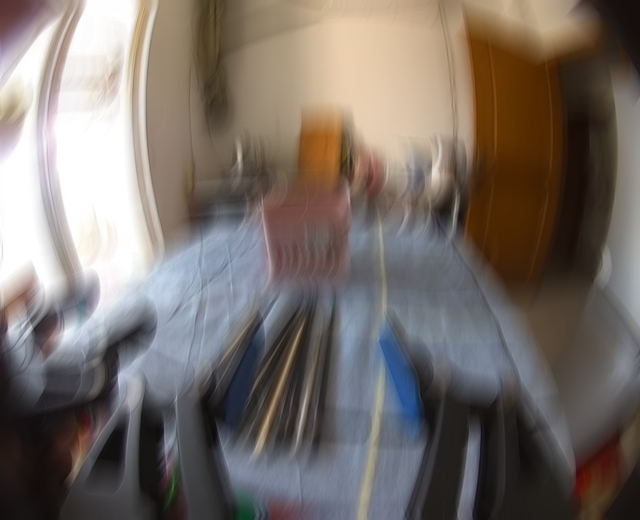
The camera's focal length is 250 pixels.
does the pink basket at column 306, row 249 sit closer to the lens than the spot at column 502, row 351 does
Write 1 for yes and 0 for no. 0
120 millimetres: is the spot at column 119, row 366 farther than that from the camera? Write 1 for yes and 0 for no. 1
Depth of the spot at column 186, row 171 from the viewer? 1420 millimetres.
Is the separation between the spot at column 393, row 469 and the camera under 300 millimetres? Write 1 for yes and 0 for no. 1
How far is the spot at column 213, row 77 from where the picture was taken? 1361 millimetres.
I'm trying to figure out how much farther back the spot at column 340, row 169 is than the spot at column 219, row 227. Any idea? 892 millimetres.
